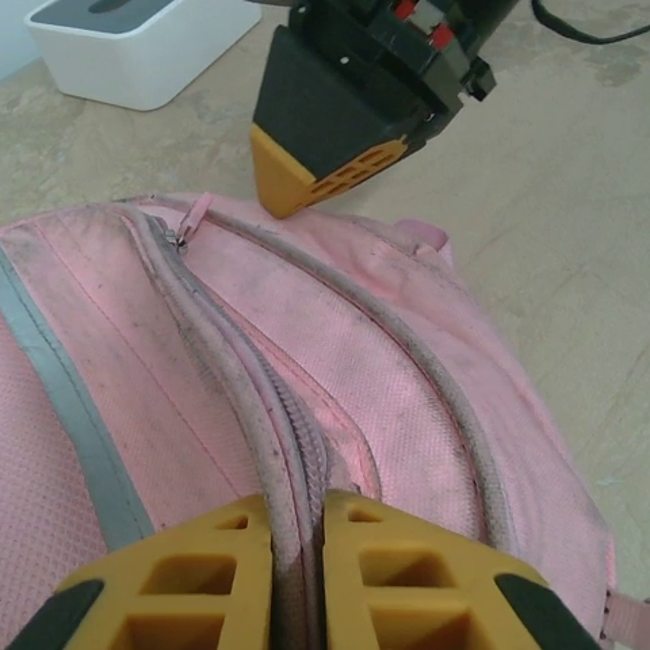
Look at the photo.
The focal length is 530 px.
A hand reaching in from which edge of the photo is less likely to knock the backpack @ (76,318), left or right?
Right.

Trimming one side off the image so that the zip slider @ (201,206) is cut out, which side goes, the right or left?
Left.

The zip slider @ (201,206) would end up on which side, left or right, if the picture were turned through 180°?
Right.

